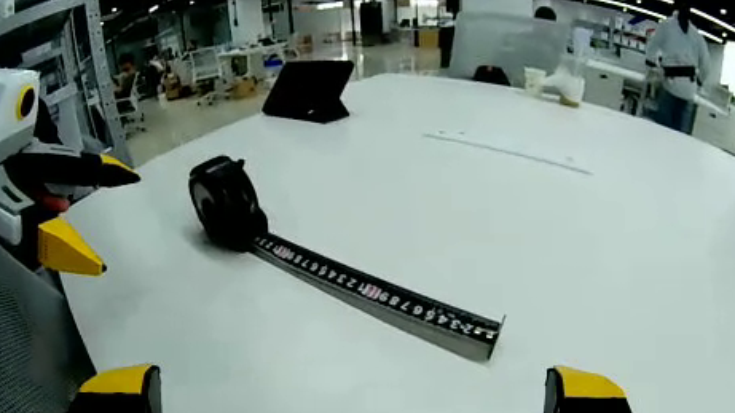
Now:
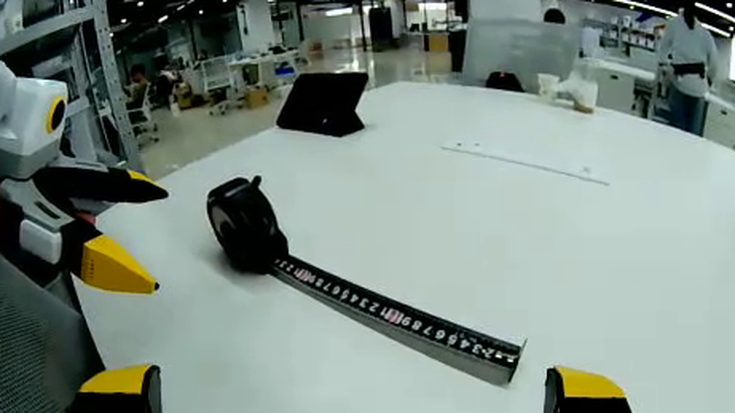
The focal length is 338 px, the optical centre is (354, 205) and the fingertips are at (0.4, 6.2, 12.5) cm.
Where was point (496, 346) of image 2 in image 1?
[475, 322]
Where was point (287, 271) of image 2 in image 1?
[267, 249]
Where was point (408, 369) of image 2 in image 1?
[388, 346]
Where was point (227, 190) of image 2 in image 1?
[208, 167]
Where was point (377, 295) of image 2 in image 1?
[354, 271]
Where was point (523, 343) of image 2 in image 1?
[502, 319]
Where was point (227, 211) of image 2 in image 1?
[208, 188]
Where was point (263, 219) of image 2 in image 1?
[244, 195]
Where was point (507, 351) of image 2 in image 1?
[486, 327]
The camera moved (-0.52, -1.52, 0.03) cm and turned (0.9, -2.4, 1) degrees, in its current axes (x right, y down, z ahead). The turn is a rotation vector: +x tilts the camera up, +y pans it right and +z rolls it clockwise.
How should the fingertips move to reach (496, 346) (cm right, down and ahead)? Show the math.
Same point in image 1: (475, 322)
Lens distortion: too large to triangulate
Depth ≈ 20.7 cm
Right of the camera ≈ 10.0 cm
Down from the camera ≈ 9.9 cm
Offset = (right, down, depth) - fingertips = (10.0, 9.9, 20.7) - (0.4, 6.2, 12.5) = (9.6, 3.7, 8.2) cm
Between the fingers? no
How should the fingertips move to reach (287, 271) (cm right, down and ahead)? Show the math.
Same point in image 1: (267, 249)
Lens distortion: small
Corrected for the turn = (267, 249) rotated by (-0.9, 2.4, -1) degrees = (283, 255)
Disparity in y = 255 - 271 = -16 px
Pixels from centre = 255 - 205 = 50 px
Depth = (focal length × move down - pixels from centre × move ahead) / disparity = (338 × (-1.52) - 50 × 0.03) / (-16) = (-513.76 - 1.5) / (-16) = -515.26 / (-16) = 32.2 cm
Right of the camera ≈ -6.5 cm
Down from the camera ≈ 6.5 cm
Offset = (right, down, depth) - fingertips = (-6.5, 6.5, 32.2) - (0.4, 6.2, 12.5) = (-6.9, 0.3, 19.7) cm
Between the fingers? no
